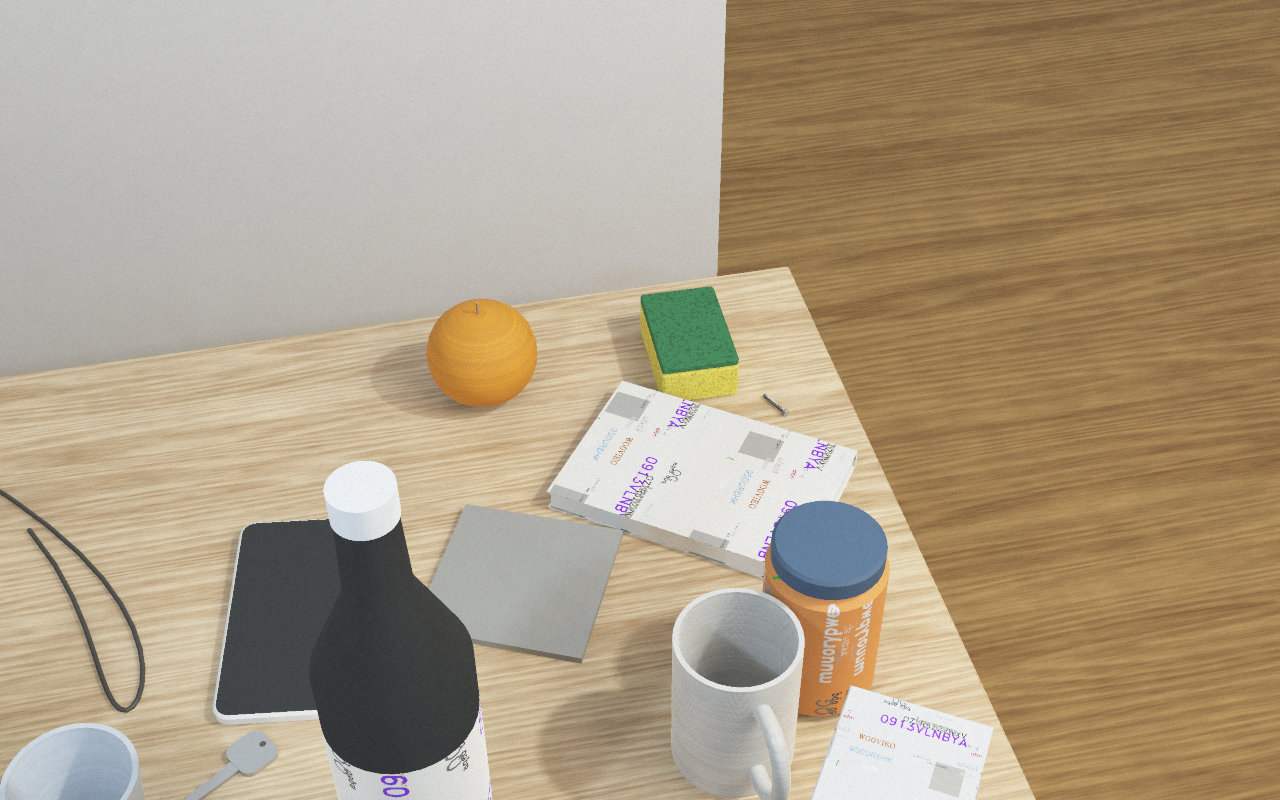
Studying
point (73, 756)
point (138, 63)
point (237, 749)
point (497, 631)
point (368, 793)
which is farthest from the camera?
point (138, 63)

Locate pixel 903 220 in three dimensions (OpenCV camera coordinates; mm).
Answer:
(390, -265, 2340)

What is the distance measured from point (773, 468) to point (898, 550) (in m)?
0.100

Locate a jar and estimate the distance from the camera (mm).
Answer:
(831,596), 857 mm

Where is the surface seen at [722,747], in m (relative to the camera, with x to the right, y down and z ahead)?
(0.045, 0.189, 0.861)

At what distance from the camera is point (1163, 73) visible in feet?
8.650

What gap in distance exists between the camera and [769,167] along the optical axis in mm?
2443

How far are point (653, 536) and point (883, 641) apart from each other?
0.164 metres

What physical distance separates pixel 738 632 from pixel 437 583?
212 millimetres

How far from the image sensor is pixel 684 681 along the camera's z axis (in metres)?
0.844

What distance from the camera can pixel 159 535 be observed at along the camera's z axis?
1.042 meters

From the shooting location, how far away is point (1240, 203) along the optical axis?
2365mm

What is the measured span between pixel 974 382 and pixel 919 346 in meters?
0.096

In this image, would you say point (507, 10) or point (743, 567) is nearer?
point (743, 567)

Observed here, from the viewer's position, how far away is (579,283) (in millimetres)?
1534

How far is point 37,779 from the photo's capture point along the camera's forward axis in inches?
32.44

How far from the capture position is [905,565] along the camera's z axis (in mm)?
1018

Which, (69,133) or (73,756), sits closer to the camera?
(73,756)

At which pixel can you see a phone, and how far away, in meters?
(275, 621), 0.977 meters
